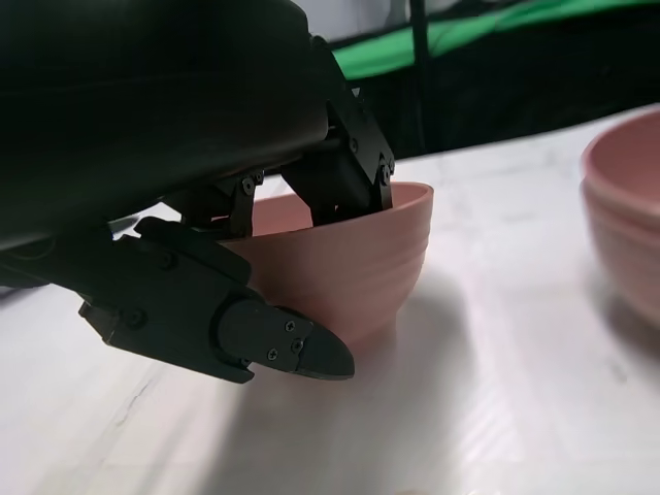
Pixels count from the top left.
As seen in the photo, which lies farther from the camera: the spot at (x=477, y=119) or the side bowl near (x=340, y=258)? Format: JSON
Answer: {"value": "spot at (x=477, y=119)"}
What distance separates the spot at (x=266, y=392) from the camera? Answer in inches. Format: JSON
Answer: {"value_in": 8}
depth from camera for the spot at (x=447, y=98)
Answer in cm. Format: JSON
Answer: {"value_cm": 74}
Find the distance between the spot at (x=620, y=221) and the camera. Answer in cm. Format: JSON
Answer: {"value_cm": 15}
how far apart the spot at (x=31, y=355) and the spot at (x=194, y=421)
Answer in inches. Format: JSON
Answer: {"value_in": 7}
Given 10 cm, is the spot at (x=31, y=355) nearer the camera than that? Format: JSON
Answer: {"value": false}
